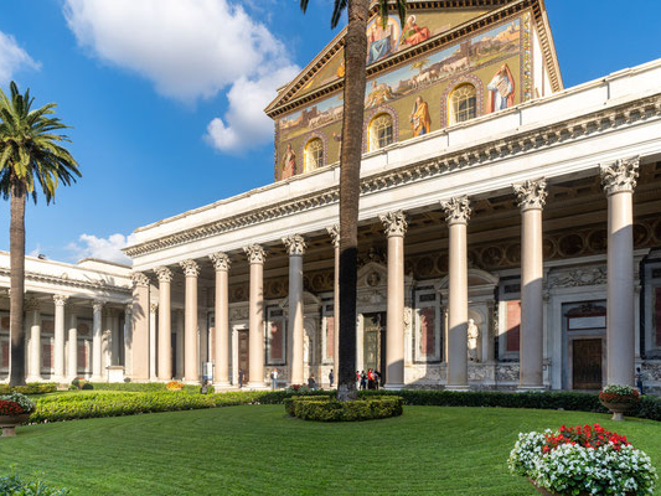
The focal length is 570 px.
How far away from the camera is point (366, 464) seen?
10.8 m

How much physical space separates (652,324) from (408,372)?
1349 centimetres

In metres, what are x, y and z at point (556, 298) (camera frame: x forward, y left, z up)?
(29.06, -11.50, -2.56)

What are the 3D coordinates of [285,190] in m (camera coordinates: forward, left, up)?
(33.06, 2.57, 3.33)

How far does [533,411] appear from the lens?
19.0 meters

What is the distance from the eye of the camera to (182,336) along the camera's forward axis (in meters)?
50.7

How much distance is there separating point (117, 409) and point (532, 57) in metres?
25.7

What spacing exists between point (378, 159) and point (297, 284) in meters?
8.24

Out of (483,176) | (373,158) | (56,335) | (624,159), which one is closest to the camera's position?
(624,159)

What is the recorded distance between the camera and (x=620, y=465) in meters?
5.90

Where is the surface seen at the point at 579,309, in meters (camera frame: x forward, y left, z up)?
(28.43, -12.43, -3.06)

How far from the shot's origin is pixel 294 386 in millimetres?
27815

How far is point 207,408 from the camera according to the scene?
81.1 ft

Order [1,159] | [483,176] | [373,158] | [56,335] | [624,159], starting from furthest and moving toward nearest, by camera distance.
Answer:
[56,335]
[1,159]
[373,158]
[483,176]
[624,159]

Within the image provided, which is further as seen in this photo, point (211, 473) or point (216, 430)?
point (216, 430)

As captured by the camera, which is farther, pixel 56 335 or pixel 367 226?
pixel 56 335

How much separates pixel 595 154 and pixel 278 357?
92.1 feet

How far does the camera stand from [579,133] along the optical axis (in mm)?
21596

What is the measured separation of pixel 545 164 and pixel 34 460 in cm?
1959

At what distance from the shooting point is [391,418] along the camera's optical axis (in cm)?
1736

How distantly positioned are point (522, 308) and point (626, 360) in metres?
4.17

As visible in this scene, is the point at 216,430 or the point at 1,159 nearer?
the point at 216,430

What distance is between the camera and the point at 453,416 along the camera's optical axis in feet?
57.8
